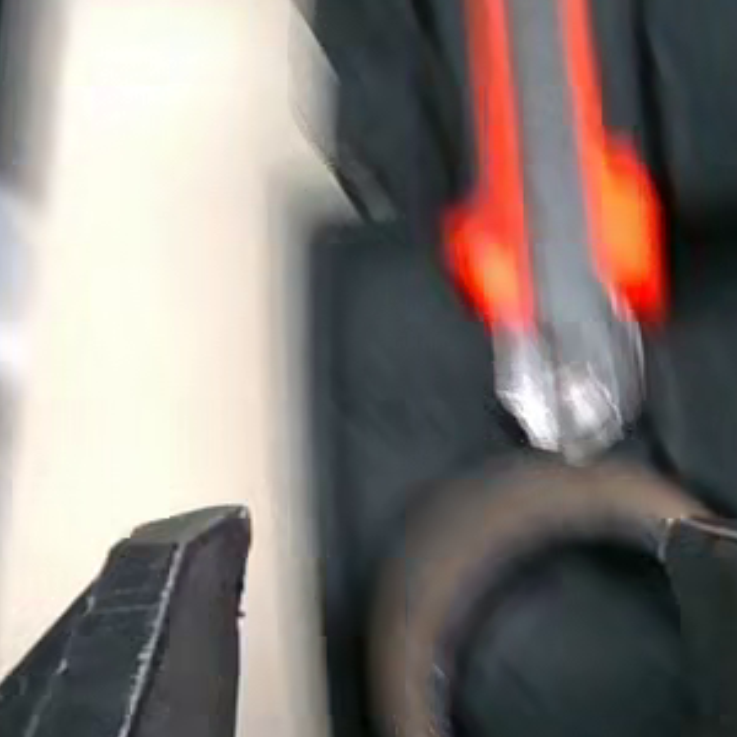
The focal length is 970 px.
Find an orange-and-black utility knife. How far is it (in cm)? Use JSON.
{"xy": [556, 222], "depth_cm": 13.9}
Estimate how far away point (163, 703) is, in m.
0.068
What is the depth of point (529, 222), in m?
0.140
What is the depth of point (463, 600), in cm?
12.6
